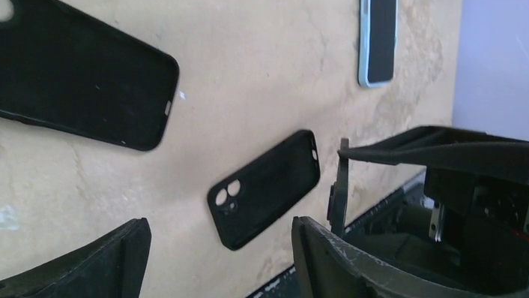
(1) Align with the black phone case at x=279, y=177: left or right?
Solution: right
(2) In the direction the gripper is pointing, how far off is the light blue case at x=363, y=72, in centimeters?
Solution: 28.6 cm
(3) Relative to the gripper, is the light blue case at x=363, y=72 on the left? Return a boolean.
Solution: false
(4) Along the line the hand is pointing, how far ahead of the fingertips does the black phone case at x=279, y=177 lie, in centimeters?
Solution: 15.1 cm
